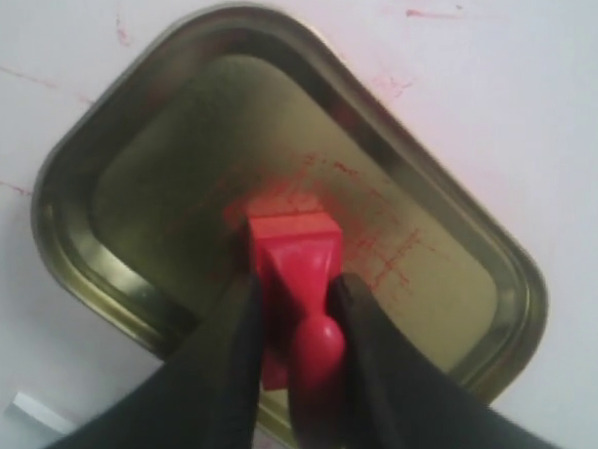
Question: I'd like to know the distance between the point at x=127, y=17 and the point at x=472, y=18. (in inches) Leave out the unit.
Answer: 3.6

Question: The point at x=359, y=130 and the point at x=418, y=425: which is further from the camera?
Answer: point at x=359, y=130

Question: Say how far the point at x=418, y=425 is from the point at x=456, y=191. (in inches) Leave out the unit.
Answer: 3.4

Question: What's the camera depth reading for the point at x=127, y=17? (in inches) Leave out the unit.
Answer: 4.9

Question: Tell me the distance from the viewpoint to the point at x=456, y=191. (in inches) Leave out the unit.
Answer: 5.6

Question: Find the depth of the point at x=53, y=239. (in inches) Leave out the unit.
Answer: 5.1

